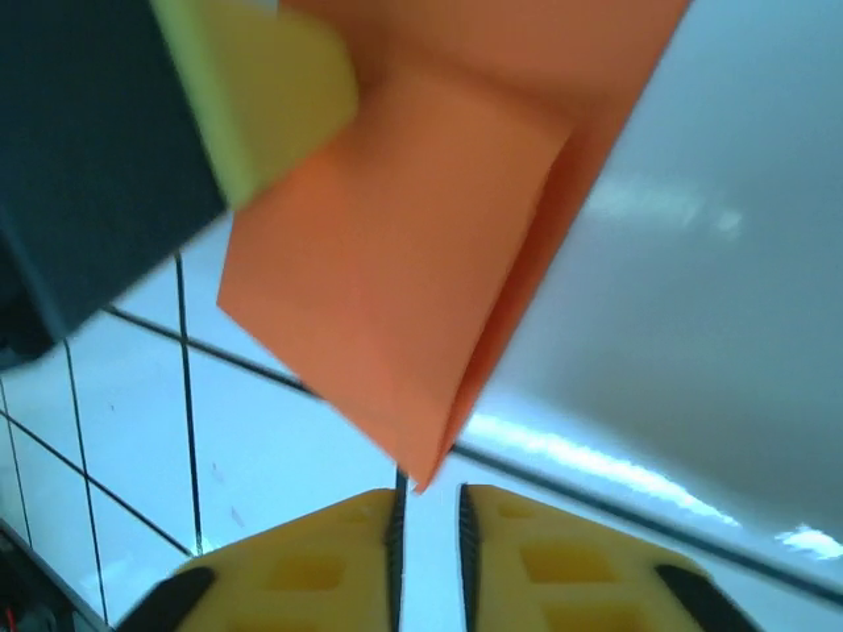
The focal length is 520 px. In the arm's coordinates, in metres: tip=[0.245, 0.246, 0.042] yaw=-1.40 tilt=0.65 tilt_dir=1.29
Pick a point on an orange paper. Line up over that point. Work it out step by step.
Orange paper: pixel (387, 266)
Where the gripper would land: (515, 443)
Error right in the image ~ -0.034 m
Error up in the image ~ 0.040 m
Image right, in the arm's axes = (cos(yaw), sin(yaw)) = (cos(-1.40), sin(-1.40)) = (0.170, -0.985)
Image up, in the arm's axes = (-sin(yaw), cos(yaw)) = (0.985, 0.170)
Move = error right * image right + error up * image up = -0.034 * (0.170, -0.985) + 0.040 * (0.985, 0.170) = (0.034, 0.040) m
New position = tip + move = (0.245, 0.246) + (0.034, 0.040) = (0.279, 0.286) m
Distance to move = sqrt(0.034**2 + 0.040**2) = 0.052 m
Lined up before moving (within 0.02 m)? 0.052 >= 0.02, so no
